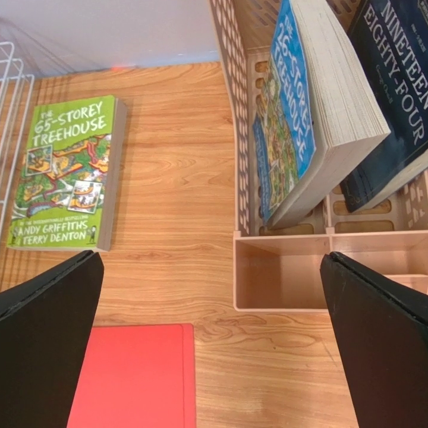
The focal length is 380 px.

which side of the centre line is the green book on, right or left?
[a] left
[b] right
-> a
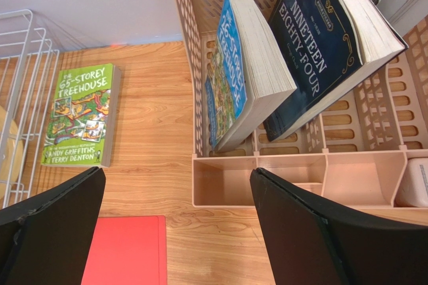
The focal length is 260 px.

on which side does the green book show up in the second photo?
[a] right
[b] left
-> b
